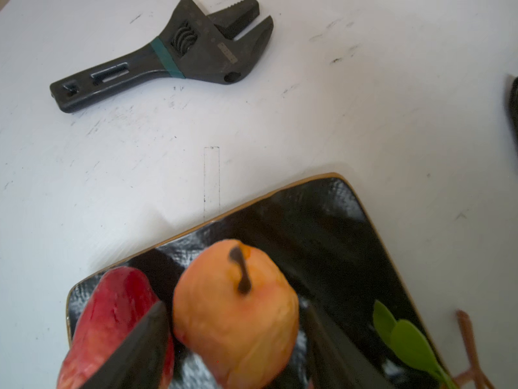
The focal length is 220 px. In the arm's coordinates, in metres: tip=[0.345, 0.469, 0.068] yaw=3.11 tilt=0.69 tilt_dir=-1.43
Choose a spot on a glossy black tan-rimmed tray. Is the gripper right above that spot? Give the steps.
Glossy black tan-rimmed tray: pixel (321, 216)
Spot straight below the gripper: (233, 313)
Offset right in the image ≈ 0.048 m
Offset up in the image ≈ 0.042 m
Image right, in the arm's axes = (cos(yaw), sin(yaw)) = (cos(3.11), sin(3.11)) = (-1.000, 0.032)
Image up, in the arm's axes = (-sin(yaw), cos(yaw)) = (-0.032, -1.000)
Move = offset right × image right + offset up × image up = 0.048 × (-1.000, 0.032) + 0.042 × (-0.032, -1.000) = (-0.049, -0.040) m
Target = tip + move = (0.345, 0.469) + (-0.049, -0.040) = (0.296, 0.429) m
Length of the move = √((-0.049)² + (-0.040)²) = 0.063 m
Lined up (within 0.02 m)? 0.063 ≥ 0.02, so no
